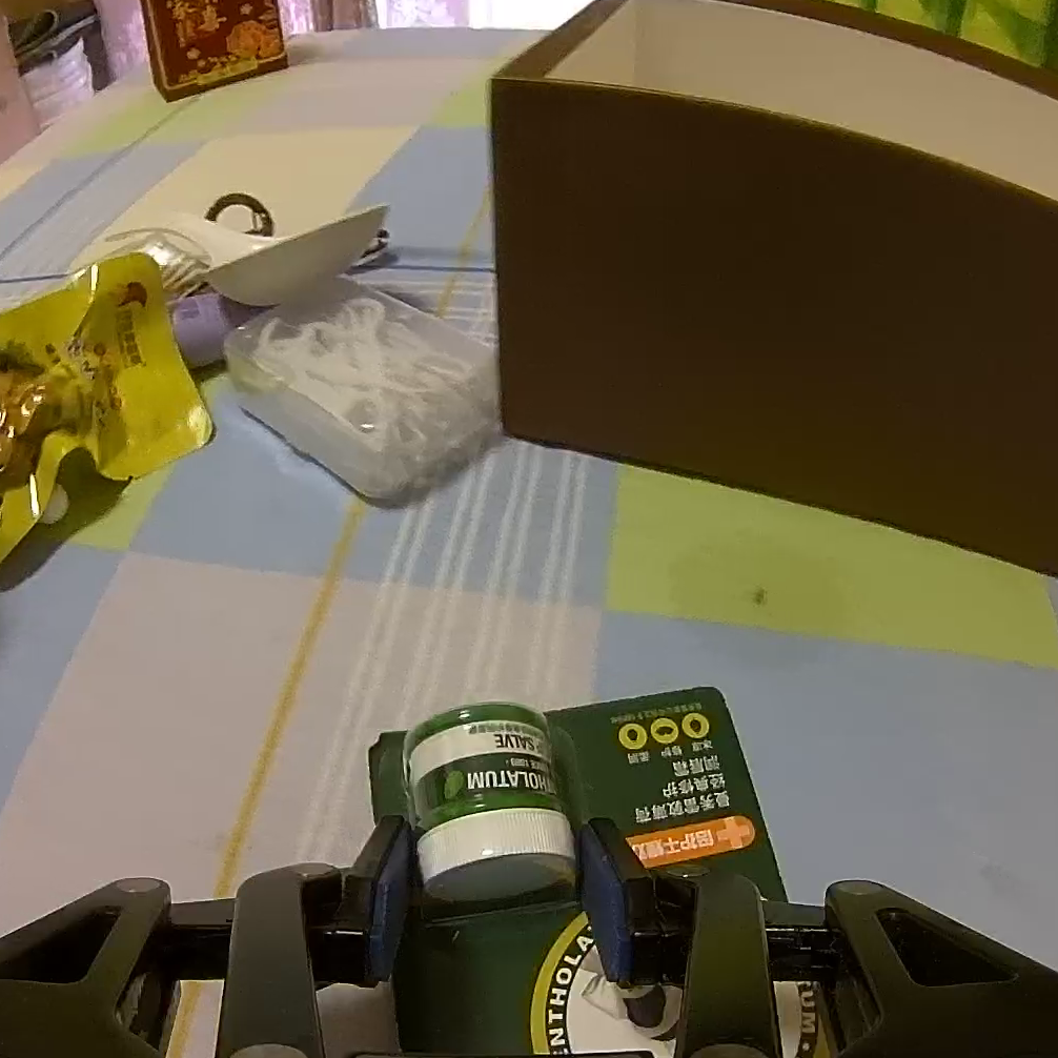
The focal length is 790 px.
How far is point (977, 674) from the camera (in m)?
0.19
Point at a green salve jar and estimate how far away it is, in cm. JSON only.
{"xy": [487, 807], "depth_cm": 12.7}
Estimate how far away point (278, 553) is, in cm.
22.0
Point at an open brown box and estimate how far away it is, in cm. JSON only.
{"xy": [869, 342], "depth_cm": 17.2}
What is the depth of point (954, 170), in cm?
12.7
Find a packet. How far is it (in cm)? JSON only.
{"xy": [46, 392], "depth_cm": 21.0}
